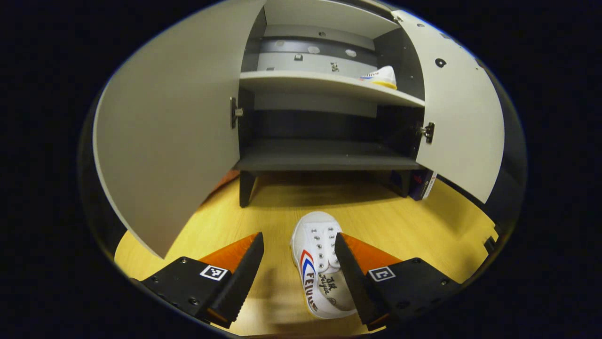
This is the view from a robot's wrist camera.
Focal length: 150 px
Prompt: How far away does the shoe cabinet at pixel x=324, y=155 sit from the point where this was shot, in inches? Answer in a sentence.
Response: The shoe cabinet at pixel x=324, y=155 is at a depth of 12 inches.

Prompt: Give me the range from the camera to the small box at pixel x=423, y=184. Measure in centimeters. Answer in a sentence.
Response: The camera is separated from the small box at pixel x=423, y=184 by 32 centimeters.

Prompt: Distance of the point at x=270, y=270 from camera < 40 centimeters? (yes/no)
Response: yes

